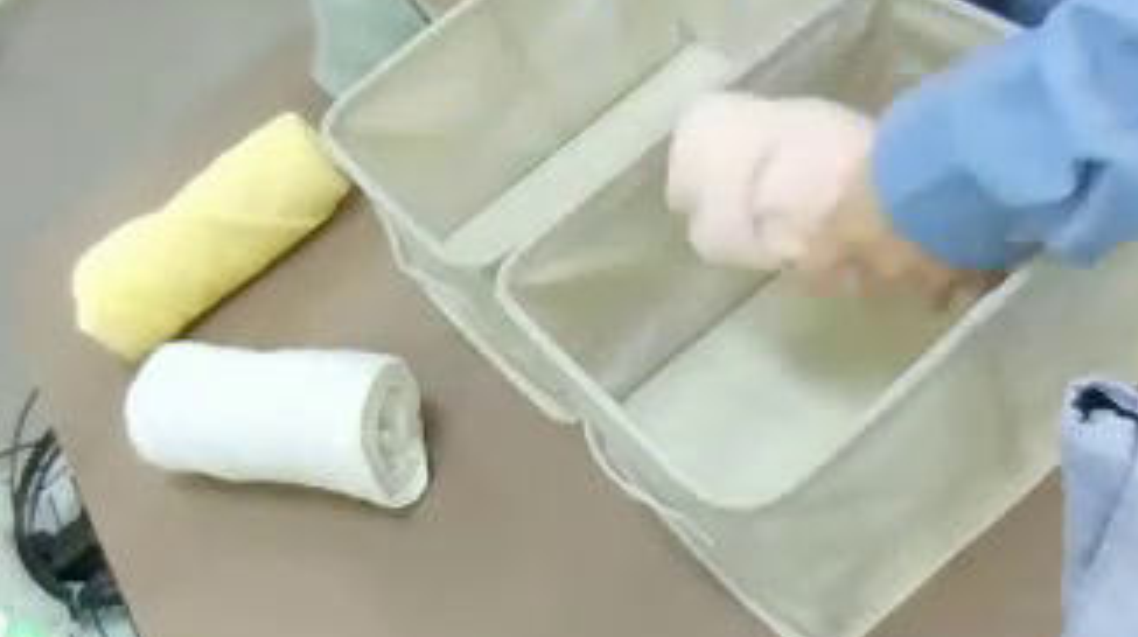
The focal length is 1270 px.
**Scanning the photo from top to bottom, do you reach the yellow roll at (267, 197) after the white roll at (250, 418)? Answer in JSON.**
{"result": "no"}

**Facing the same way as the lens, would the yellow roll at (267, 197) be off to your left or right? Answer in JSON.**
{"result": "left"}

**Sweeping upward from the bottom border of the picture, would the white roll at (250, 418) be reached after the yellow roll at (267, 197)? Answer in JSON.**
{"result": "no"}

